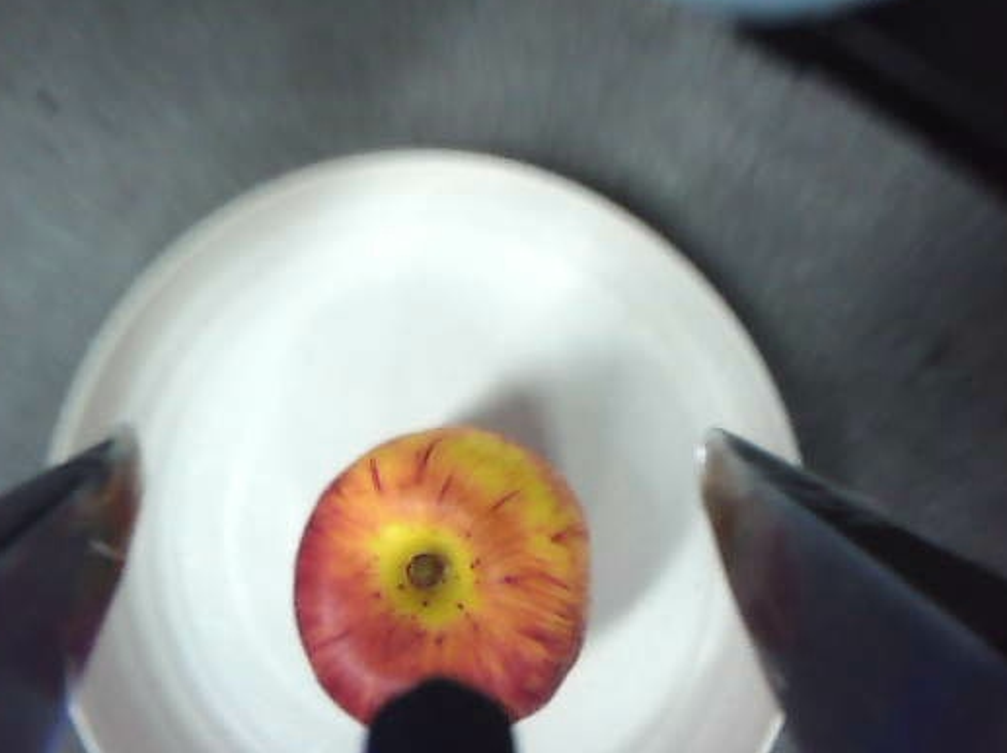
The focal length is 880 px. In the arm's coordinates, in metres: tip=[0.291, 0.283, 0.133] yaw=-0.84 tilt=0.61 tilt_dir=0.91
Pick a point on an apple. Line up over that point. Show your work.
Apple: at (443, 596)
Spot straight below the gripper: (455, 466)
Error right in the image ≈ -0.003 m
Error up in the image ≈ -0.027 m
Image right, in the arm's axes = (cos(yaw), sin(yaw)) = (cos(-0.84), sin(-0.84)) = (0.667, -0.745)
Image up, in the arm's axes = (-sin(yaw), cos(yaw)) = (0.745, 0.667)
Move = error right × image right + error up × image up = -0.003 × (0.667, -0.745) + (-0.027) × (0.745, 0.667) = (-0.022, -0.016) m
Goal = tip + move = (0.291, 0.283) + (-0.022, -0.016) = (0.269, 0.267) m
Length of the move = √((-0.022)² + (-0.016)²) = 0.027 m
Already lined up (within 0.02 m)? 0.027 ≥ 0.02, so no
